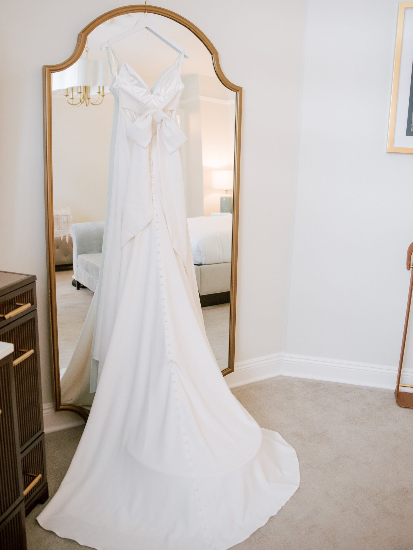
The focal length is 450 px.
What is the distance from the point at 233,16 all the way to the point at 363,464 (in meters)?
2.33

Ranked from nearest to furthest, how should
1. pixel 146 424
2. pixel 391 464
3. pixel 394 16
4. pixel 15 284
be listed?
pixel 15 284
pixel 146 424
pixel 391 464
pixel 394 16

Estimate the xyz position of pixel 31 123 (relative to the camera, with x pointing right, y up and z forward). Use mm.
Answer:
(-761, 658, 1951)

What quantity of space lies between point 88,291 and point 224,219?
2.77ft

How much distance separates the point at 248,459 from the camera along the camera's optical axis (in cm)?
184

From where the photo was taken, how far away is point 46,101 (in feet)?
6.19

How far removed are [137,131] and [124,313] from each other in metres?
0.74

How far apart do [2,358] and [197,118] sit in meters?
1.52

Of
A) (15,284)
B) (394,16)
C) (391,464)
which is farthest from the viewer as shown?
(394,16)

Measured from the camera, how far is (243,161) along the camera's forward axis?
253 cm

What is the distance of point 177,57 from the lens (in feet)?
6.82

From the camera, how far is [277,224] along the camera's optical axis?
9.04 feet

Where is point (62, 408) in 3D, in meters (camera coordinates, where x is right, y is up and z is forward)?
(-0.70, -0.66, 2.19)

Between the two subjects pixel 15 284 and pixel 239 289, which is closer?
pixel 15 284

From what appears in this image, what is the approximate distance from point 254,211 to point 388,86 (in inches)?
40.1

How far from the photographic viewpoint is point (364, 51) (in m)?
2.53

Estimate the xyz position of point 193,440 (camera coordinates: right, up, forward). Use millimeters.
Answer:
(-49, -641, 1734)

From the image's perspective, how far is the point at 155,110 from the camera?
1.88 m

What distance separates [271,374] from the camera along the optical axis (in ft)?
9.73

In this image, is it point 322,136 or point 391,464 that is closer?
point 391,464

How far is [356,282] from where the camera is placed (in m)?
2.79

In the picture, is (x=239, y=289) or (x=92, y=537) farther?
(x=239, y=289)

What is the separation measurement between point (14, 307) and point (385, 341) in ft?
7.29
